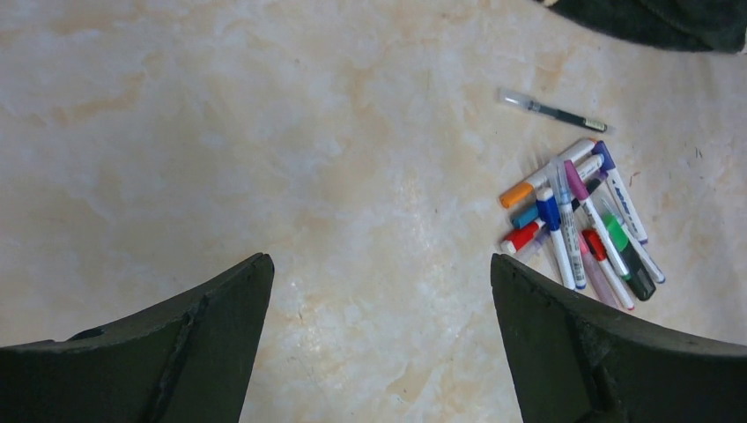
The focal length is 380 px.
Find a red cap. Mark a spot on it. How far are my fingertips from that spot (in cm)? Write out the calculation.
Where the fingertips would meet: pixel (379, 260), depth ~ 14.9 cm
Red cap: pixel (589, 233), depth ~ 36.8 cm
Forward = object depth - fingertip depth = 36.8 - 14.9 = 21.9 cm
Right of the fingertips ~ 20.5 cm
Down from the fingertips ~ 0.3 cm
Distance = sqrt(forward**2 + right**2 + down**2) = sqrt(21.9**2 + 20.5**2 + 0.3**2) = 30.0 cm
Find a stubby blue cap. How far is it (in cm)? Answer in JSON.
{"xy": [548, 211], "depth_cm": 33.4}
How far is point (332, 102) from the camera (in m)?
0.289
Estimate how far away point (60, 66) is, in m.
0.231
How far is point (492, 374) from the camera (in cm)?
34.4
